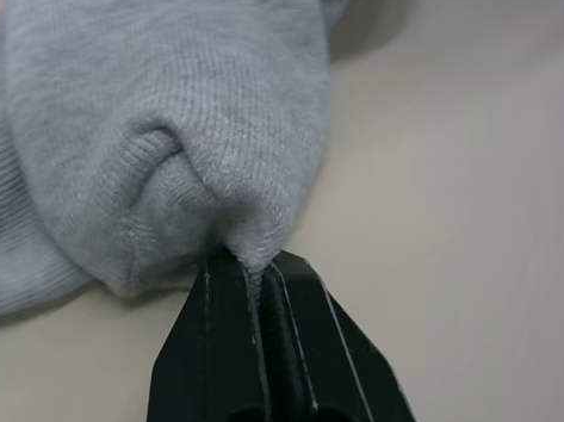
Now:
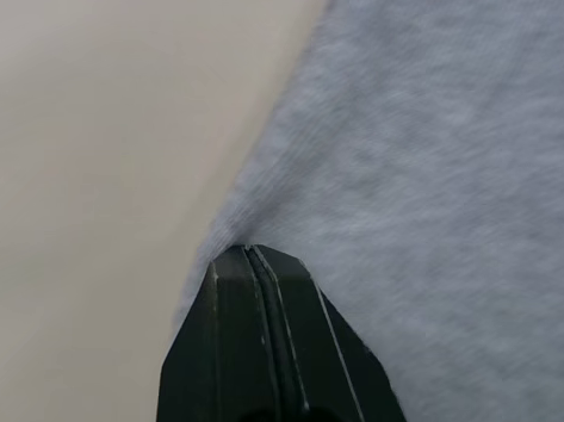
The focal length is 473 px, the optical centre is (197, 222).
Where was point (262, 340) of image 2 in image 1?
on the gripper
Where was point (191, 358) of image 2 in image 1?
on the gripper
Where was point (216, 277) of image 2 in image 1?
on the gripper
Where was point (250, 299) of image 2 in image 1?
on the gripper
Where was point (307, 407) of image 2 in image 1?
on the gripper
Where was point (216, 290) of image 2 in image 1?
on the gripper
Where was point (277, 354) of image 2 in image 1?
on the gripper
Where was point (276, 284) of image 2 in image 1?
on the gripper
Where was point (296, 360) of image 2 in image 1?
on the gripper
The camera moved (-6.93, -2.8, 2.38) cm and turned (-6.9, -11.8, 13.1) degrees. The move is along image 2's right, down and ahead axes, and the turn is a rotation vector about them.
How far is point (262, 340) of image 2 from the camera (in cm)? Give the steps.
Same point in image 1: it moves with the camera, so can't triangulate
Depth ≈ 6.4 cm
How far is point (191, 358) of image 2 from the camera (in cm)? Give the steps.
Same point in image 1: it moves with the camera, so can't triangulate
Depth ≈ 6.4 cm
